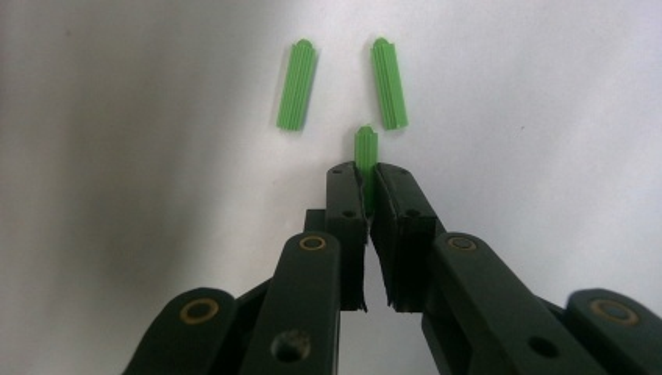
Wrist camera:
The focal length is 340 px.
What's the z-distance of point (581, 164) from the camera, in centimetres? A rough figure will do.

11 centimetres.

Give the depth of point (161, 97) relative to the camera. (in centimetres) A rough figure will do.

I'd estimate 10 centimetres.

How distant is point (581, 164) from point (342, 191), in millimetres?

Estimated: 83 millimetres.

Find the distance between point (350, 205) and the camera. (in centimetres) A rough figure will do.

Its depth is about 8 centimetres.

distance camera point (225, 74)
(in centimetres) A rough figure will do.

Estimated at 10 centimetres.

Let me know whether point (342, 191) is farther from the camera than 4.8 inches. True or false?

False.

